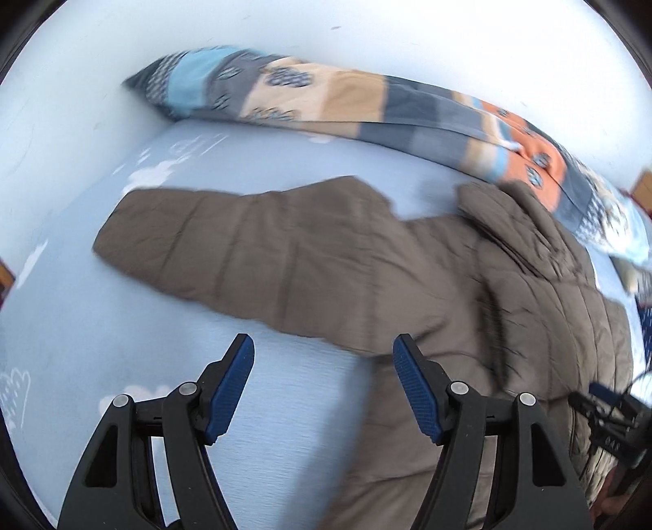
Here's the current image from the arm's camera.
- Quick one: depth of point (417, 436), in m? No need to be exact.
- 0.15m
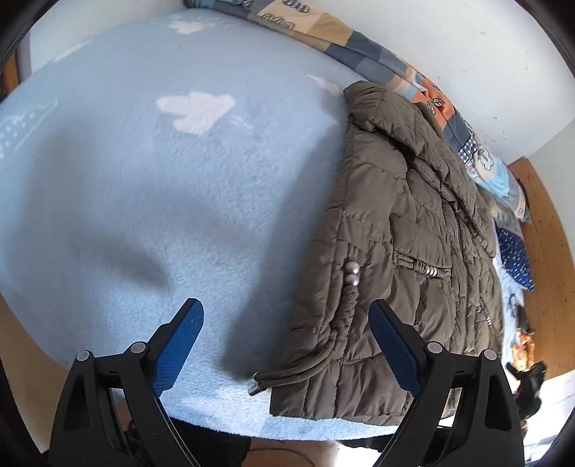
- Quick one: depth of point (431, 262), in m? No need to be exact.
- 0.21m
